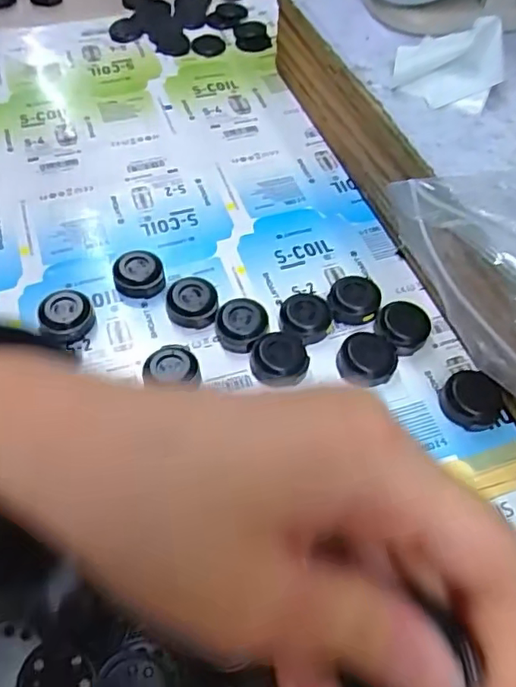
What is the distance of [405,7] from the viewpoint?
401 mm

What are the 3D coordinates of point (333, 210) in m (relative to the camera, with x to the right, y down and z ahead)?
(0.051, -0.090, 0.393)

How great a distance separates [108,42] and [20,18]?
0.320 feet

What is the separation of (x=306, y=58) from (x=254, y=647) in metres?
0.423

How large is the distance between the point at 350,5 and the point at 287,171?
12.9 centimetres

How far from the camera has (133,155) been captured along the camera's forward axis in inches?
16.72

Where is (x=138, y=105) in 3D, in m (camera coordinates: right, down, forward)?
(-0.095, -0.188, 0.460)

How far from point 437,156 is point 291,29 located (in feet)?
0.650

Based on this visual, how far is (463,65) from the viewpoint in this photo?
36.0 centimetres

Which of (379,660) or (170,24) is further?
(170,24)

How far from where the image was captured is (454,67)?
1.183 ft

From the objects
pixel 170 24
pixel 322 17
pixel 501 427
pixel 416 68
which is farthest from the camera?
pixel 170 24

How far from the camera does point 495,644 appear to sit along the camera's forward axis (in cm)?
11.8

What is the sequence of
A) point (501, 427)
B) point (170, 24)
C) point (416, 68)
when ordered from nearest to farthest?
1. point (501, 427)
2. point (416, 68)
3. point (170, 24)

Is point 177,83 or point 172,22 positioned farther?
point 172,22

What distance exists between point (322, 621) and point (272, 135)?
39.2cm

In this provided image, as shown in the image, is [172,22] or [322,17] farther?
[172,22]

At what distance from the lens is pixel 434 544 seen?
0.375ft

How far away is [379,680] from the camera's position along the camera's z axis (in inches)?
4.56

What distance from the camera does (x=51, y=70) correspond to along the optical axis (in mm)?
484

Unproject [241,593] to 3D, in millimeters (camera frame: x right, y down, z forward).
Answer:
(-3, 45, 103)

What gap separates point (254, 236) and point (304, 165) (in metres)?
0.081

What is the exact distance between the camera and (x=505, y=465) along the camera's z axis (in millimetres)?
288
